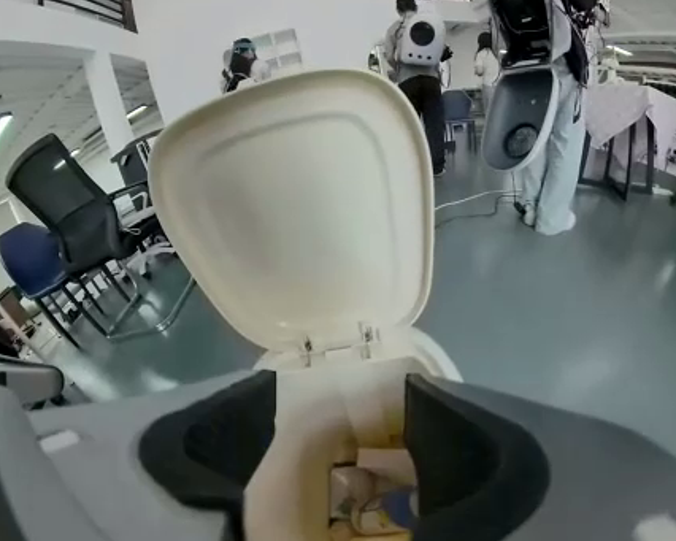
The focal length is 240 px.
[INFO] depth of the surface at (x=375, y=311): 0.234 meters
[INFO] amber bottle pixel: amber bottle not found
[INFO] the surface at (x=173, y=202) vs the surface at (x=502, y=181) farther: the surface at (x=502, y=181)
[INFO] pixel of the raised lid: (x=291, y=202)
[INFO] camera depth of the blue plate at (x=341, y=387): not in view
